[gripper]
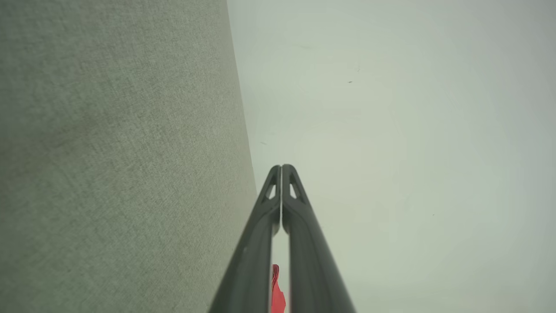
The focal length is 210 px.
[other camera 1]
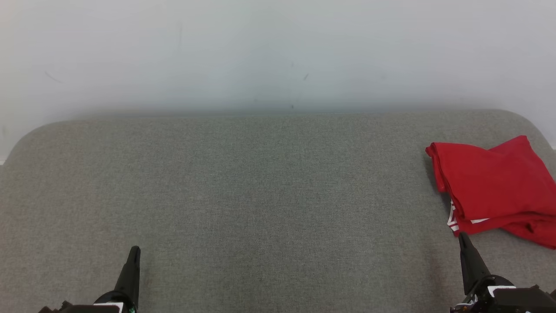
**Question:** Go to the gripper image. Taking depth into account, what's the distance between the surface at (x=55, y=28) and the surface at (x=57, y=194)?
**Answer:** 9.3cm

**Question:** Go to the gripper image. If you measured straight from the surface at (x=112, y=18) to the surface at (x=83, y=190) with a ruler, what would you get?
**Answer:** 12.2cm

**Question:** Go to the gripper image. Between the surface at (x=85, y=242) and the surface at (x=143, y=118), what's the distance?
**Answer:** 9.7cm

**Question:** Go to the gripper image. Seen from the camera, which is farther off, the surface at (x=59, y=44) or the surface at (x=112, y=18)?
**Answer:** The surface at (x=112, y=18)

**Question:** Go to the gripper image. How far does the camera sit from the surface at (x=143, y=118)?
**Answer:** 16.8cm

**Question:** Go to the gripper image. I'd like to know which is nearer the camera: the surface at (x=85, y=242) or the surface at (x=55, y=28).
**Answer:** The surface at (x=55, y=28)

